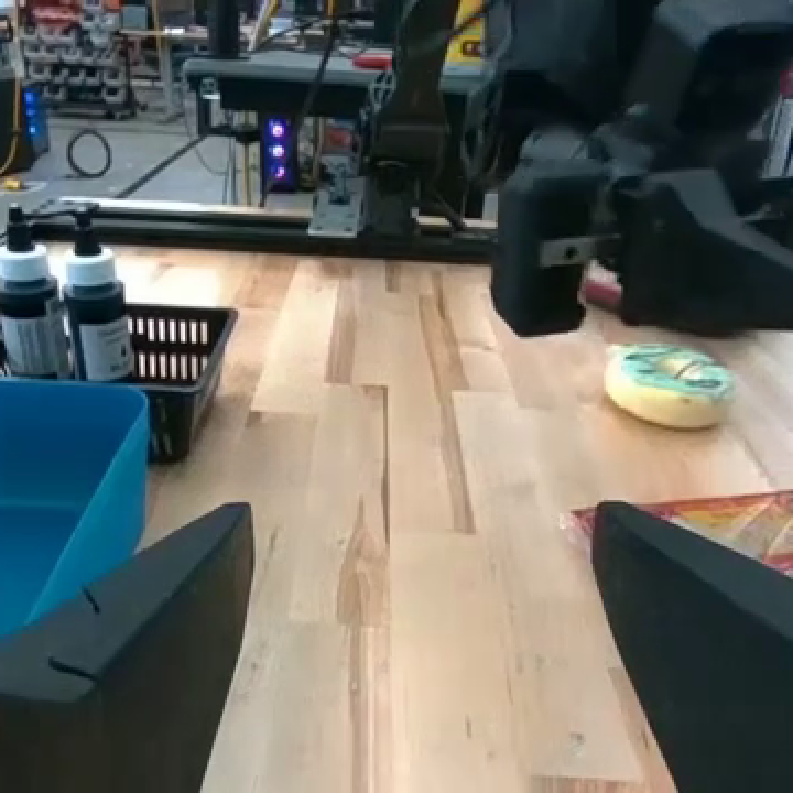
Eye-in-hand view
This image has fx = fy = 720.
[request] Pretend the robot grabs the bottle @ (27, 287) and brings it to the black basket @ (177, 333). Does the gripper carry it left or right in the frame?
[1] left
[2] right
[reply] [2] right
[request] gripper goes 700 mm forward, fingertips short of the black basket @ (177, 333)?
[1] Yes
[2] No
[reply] [2] No
